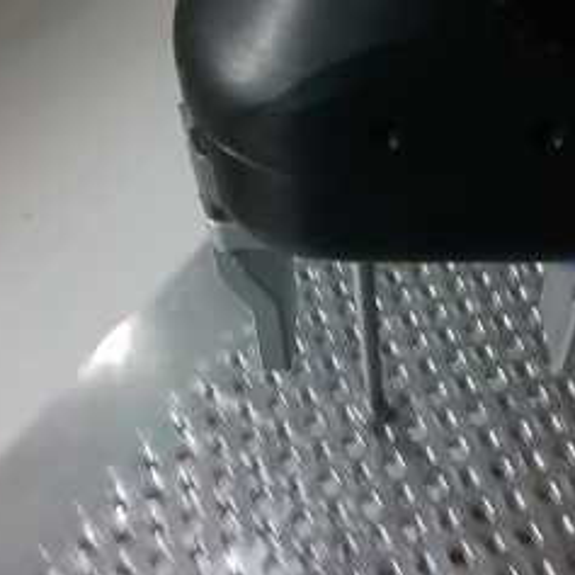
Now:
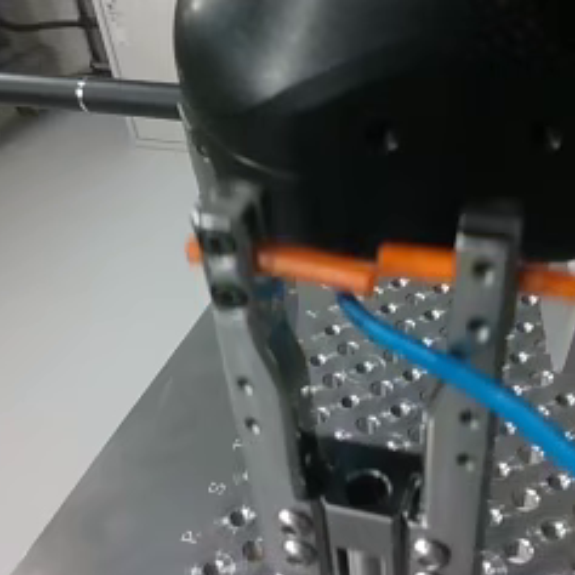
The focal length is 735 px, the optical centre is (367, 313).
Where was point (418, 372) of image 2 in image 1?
hidden
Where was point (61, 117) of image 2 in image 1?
out of view
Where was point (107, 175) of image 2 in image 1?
out of view
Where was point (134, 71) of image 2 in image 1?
out of view
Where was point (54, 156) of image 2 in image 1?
out of view
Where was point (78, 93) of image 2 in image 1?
out of view
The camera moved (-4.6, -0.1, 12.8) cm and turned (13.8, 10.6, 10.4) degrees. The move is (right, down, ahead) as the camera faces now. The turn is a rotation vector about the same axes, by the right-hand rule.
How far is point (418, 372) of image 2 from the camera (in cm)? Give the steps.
Match in image 1: hidden, so can't triangulate
Depth by eye ≈ 29.0 cm
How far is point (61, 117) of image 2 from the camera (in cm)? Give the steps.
Match in image 1: out of view, so can't triangulate
Depth by eye ≈ 218.3 cm
